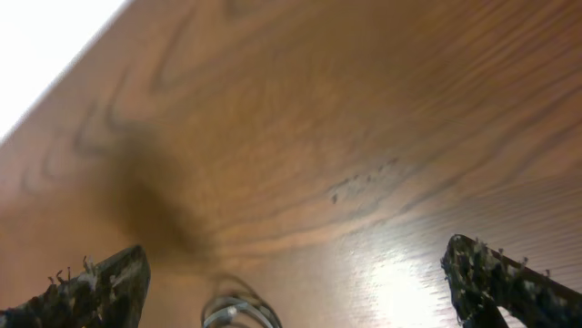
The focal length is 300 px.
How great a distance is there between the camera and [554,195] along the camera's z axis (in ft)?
0.732

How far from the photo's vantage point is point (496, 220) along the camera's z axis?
242 millimetres

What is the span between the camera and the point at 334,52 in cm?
27.1

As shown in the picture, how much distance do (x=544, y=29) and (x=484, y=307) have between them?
0.226 meters

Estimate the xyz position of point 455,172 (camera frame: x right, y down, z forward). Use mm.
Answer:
(141, 8, 248)

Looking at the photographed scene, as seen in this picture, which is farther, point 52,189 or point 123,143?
point 52,189

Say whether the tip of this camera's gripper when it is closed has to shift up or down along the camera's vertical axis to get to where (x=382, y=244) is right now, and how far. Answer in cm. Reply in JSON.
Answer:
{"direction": "down", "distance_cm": 4.4}

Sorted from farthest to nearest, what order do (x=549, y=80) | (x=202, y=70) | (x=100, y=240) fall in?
(x=100, y=240) > (x=202, y=70) > (x=549, y=80)

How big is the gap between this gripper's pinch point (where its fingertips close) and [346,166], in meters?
0.201

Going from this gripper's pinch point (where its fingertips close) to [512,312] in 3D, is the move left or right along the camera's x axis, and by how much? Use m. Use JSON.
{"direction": "right", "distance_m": 0.051}

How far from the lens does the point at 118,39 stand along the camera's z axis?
0.377m

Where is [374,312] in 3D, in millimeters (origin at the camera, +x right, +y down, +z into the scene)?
(88, 154, 302)

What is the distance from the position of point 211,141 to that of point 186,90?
0.067 m

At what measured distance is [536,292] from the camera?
0.209 ft

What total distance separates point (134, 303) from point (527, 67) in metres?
0.280

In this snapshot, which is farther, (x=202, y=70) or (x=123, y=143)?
(x=123, y=143)

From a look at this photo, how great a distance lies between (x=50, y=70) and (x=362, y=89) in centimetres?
43.8

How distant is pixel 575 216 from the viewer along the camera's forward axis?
0.724 feet

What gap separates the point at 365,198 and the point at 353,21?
0.161m

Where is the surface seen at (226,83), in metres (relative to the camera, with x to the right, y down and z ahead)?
(-0.067, -0.087, 0.323)

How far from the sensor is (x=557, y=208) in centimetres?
22.4

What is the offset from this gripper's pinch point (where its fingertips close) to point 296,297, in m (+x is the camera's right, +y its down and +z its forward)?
(0.009, 0.120, 0.243)

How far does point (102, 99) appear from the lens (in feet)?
1.347

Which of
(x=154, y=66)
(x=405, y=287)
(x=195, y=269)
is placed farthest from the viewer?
(x=195, y=269)

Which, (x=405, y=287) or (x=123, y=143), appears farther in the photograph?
(x=123, y=143)

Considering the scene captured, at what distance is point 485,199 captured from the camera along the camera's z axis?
242 mm

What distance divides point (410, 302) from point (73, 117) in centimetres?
51.5
